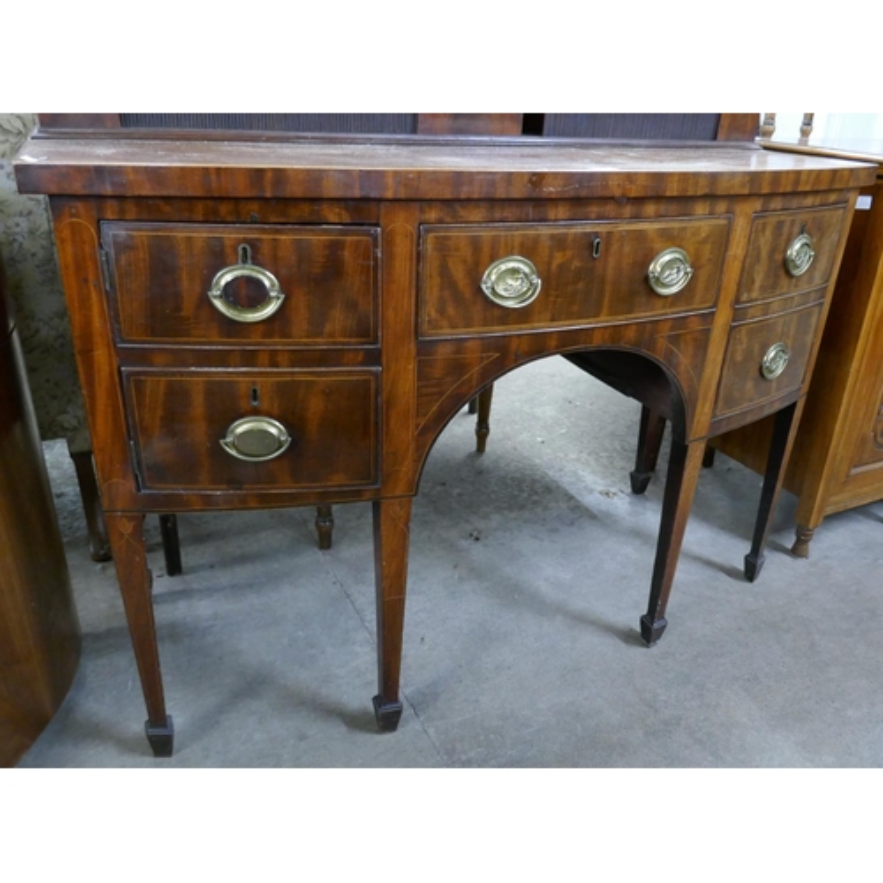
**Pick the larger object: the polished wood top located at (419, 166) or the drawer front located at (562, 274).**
polished wood top

